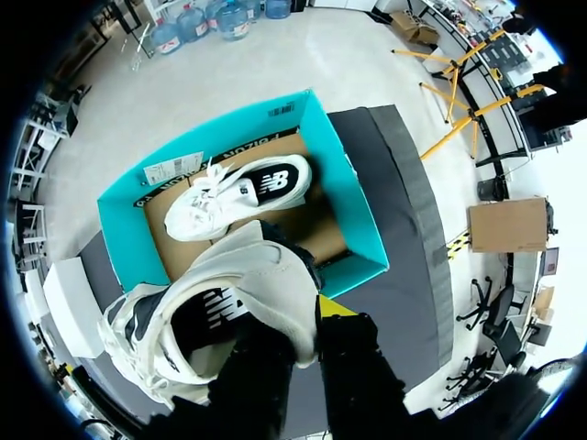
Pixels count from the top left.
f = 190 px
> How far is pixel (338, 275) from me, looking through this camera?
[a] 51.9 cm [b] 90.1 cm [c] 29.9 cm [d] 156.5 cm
[c]
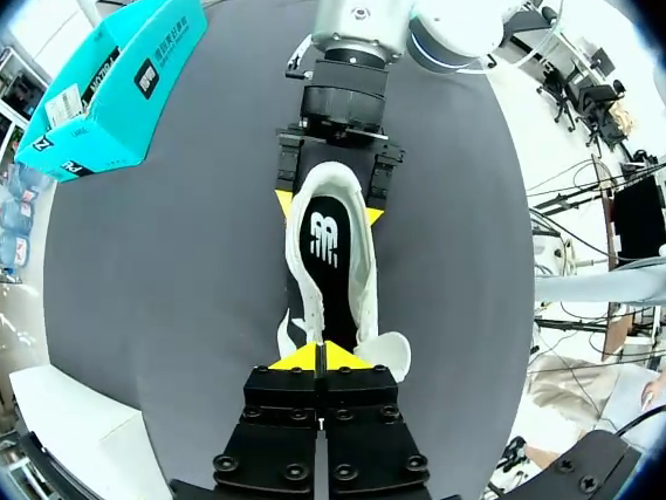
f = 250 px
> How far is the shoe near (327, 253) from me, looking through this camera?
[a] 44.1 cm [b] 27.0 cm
[b]
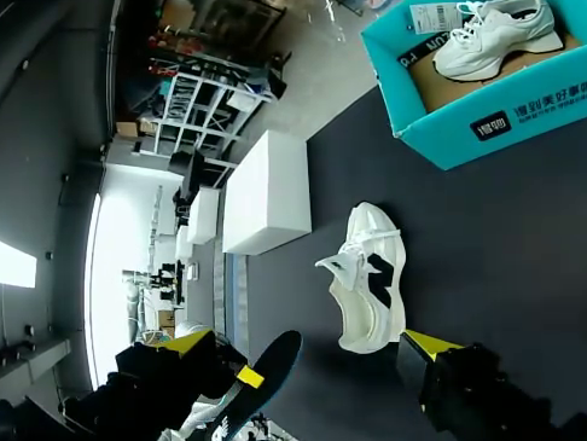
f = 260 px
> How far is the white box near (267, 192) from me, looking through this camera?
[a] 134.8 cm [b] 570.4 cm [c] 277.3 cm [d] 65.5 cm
[d]
